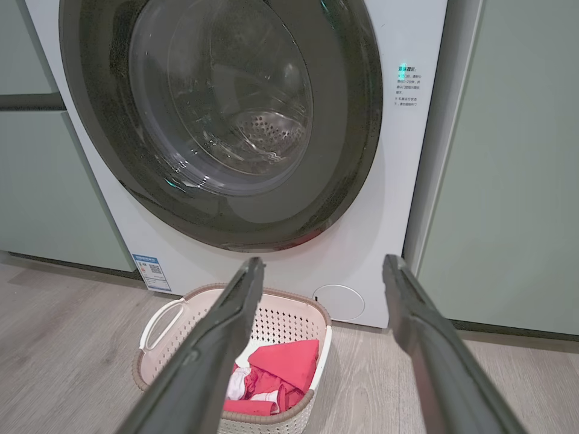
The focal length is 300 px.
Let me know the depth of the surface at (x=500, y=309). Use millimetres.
528 millimetres or so.
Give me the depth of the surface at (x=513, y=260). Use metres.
Close to 0.466 metres.
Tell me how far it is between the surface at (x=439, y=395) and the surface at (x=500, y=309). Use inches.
Estimated: 24.4 inches.
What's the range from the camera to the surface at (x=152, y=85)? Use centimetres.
Estimated at 50.7 centimetres.
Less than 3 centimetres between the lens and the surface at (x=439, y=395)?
No
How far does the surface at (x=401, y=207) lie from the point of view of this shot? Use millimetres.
Around 464 millimetres.
